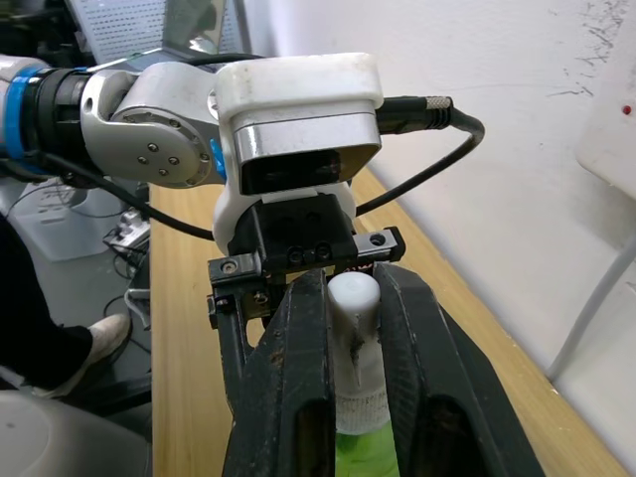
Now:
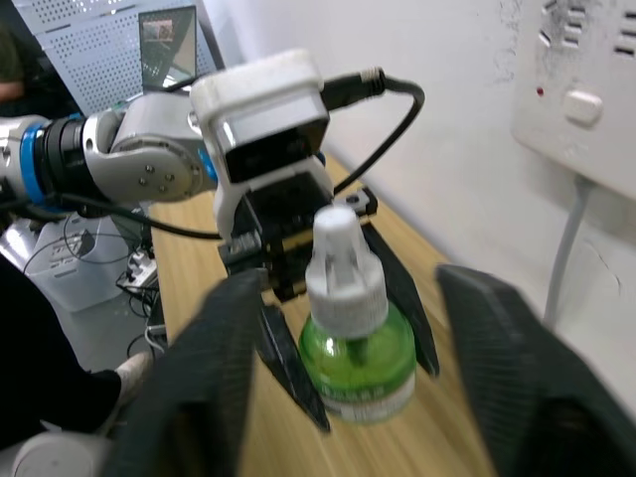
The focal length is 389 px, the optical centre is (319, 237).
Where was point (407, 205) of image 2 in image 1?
[424, 211]
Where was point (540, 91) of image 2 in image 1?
[626, 110]
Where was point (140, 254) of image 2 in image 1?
[132, 214]
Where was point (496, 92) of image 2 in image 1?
[558, 106]
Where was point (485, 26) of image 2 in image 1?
[563, 29]
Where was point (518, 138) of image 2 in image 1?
[582, 160]
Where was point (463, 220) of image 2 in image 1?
[485, 237]
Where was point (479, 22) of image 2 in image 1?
[556, 23]
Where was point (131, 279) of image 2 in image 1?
[119, 238]
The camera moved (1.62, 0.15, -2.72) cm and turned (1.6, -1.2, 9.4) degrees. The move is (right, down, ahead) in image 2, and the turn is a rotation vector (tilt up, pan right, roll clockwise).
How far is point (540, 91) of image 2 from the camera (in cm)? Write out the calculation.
In image 1: (626, 110)
Lens distortion: too large to triangulate
Estimated depth ≈ 19.6 cm
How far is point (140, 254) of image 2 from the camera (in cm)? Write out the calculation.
In image 1: (132, 214)
Lens distortion: small
Corrected for the turn = (132, 214) rotated by (-1.6, 1.2, -9.4) degrees = (142, 255)
Shift in x = 142 - 140 = 2 px, too small to triangulate
Estimated depth ≈ 139.4 cm
